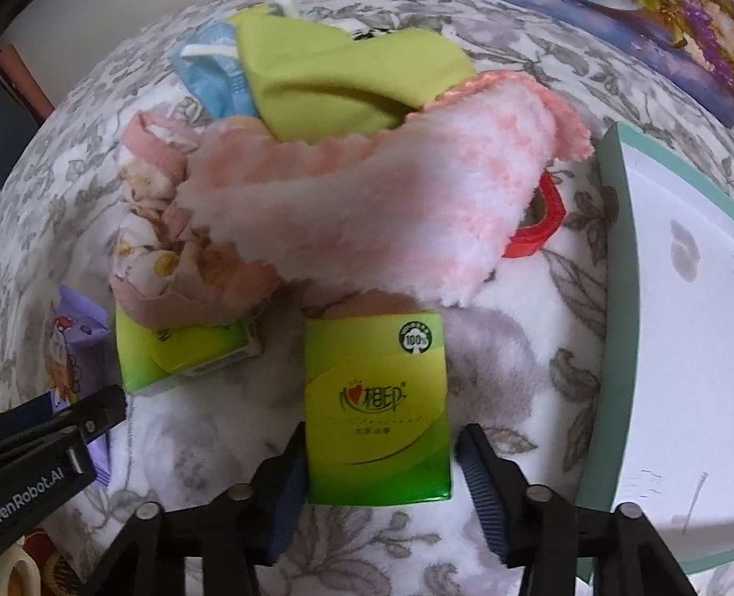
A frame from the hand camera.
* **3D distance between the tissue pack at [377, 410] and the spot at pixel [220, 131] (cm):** 11.3
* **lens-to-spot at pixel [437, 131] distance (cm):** 7.9
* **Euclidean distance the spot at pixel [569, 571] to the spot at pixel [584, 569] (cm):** 6.4
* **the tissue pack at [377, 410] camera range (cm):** 9.8
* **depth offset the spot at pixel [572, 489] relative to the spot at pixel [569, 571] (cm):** 6.3
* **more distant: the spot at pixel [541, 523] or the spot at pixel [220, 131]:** spot at pixel [220, 131]
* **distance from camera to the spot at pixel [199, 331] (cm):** 11.3
